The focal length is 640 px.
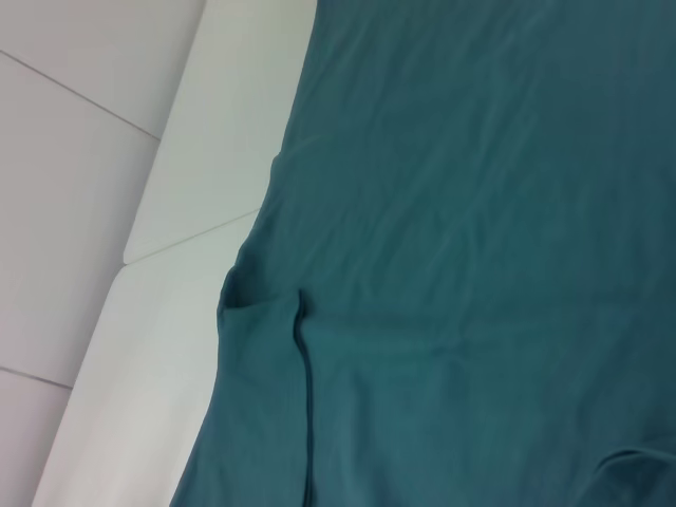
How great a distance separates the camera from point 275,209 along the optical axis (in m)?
0.594

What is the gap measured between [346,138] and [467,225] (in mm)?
187

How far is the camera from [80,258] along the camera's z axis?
867mm

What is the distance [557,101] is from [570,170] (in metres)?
0.053

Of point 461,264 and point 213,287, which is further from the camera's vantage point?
point 213,287

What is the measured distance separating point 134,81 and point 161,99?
45 millimetres

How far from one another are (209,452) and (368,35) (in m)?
0.388

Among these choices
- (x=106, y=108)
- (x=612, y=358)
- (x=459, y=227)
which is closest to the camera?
(x=612, y=358)

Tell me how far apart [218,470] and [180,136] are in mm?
539

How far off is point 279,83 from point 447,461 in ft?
1.602

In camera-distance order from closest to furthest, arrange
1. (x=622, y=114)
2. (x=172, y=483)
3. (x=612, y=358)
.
(x=612, y=358) < (x=622, y=114) < (x=172, y=483)

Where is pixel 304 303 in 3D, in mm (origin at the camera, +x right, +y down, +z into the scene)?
(-31, 37, 494)

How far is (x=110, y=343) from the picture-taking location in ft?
2.564

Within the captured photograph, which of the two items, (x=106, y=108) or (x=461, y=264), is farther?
(x=106, y=108)

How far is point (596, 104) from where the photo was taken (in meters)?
0.358

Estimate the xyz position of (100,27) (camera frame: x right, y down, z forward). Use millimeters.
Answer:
(-347, -326, 923)

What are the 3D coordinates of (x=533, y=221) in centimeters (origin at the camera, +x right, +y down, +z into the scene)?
(10.5, -1.9, 35.7)

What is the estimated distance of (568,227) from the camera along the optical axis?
0.337m

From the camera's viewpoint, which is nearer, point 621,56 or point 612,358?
point 612,358

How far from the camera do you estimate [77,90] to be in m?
0.891

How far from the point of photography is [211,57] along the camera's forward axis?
0.921m

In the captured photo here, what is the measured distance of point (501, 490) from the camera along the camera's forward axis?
0.308 metres

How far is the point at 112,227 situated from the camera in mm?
901
